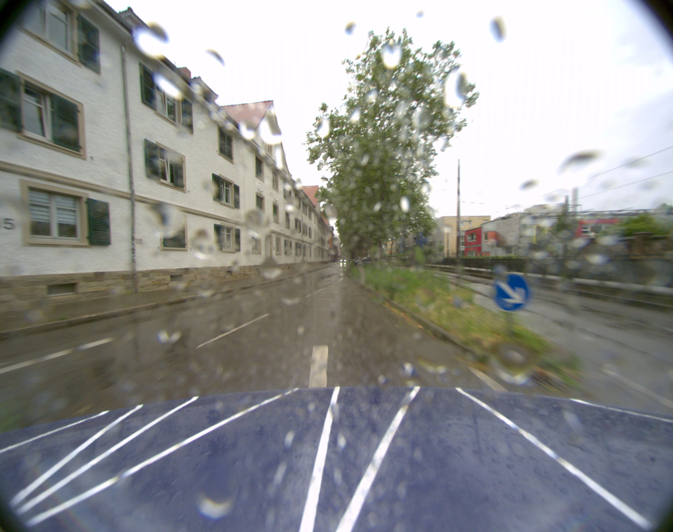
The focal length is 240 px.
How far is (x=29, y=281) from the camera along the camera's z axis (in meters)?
6.61

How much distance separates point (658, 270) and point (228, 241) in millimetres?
18508

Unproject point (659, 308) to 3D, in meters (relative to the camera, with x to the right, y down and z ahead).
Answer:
(7.12, 0.88, 5.24)

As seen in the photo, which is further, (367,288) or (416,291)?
(367,288)

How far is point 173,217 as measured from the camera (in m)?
11.1

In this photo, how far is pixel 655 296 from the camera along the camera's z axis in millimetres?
5779

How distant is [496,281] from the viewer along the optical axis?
3.26 m

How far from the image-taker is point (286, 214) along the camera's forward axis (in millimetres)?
25168

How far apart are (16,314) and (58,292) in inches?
46.0

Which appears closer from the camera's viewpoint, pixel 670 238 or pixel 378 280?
pixel 378 280

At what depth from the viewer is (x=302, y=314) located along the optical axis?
6.98 meters

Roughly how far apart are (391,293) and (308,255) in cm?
2977

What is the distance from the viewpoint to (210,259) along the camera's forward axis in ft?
44.5

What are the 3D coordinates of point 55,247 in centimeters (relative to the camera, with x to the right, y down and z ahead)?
(-855, -64, 714)

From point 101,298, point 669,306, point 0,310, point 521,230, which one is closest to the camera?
point 669,306

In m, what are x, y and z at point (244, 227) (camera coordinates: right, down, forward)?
(-6.58, -2.86, 16.63)

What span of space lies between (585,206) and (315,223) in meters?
39.6

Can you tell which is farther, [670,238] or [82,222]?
[670,238]

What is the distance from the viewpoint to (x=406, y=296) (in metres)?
6.42

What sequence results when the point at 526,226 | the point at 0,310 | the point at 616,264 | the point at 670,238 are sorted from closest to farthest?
the point at 0,310, the point at 616,264, the point at 670,238, the point at 526,226

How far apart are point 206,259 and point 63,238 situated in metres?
5.89

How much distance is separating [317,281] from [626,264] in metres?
13.8

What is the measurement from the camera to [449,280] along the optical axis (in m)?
7.97
